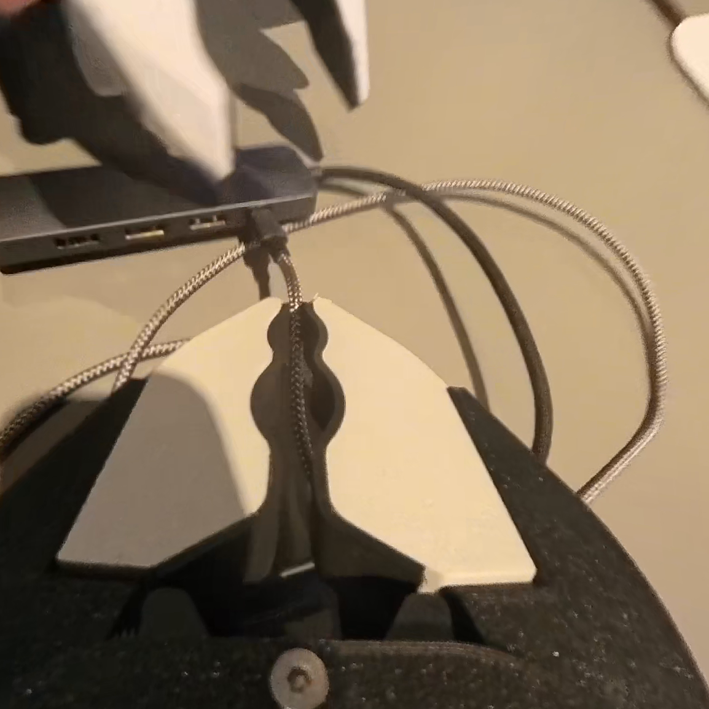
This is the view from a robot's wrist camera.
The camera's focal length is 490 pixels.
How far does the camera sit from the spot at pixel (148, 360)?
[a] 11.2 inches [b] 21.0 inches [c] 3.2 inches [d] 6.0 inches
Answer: [d]
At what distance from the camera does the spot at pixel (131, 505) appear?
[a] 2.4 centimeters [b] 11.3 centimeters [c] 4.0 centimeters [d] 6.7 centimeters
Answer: [d]
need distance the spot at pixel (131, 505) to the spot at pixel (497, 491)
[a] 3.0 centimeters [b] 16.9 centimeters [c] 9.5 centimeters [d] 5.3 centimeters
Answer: [d]
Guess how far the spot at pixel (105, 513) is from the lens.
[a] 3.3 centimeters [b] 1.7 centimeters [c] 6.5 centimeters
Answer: [c]
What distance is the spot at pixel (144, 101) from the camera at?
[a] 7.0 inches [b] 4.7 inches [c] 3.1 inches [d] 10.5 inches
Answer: [b]
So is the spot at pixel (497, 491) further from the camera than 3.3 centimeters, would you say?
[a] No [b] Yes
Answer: [b]
